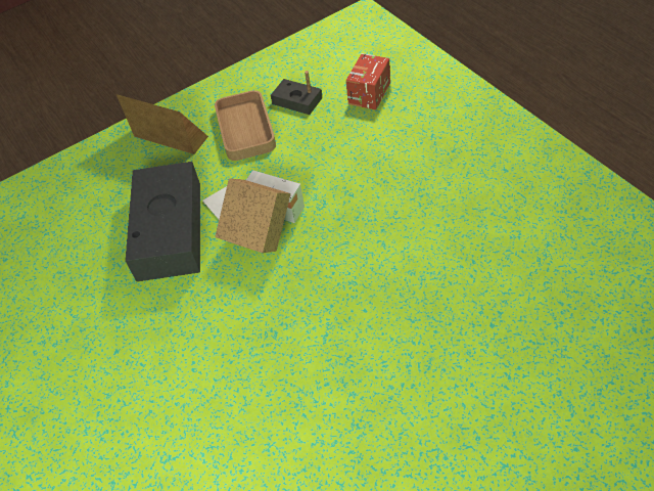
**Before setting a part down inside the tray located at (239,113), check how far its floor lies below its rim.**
1.7 centimeters

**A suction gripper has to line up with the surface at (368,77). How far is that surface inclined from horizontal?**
0°

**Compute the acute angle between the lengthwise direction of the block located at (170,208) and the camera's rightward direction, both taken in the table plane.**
84°

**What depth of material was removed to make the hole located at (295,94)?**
0.8 centimeters

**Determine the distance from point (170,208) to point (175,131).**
16.4 centimeters

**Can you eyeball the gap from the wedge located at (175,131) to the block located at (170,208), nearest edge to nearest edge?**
6.7 centimeters

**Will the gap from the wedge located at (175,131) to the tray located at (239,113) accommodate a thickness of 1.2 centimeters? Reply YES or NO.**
YES

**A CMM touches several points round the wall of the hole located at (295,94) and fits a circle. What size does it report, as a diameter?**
2.1 centimeters

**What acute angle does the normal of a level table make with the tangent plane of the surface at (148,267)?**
0°

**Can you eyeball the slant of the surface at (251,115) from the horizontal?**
0°

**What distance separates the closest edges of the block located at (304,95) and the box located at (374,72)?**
4.8 centimeters

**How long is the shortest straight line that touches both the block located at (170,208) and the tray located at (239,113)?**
6.5 centimeters

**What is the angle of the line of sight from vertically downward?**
38°

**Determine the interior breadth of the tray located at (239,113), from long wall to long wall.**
7.4 centimeters

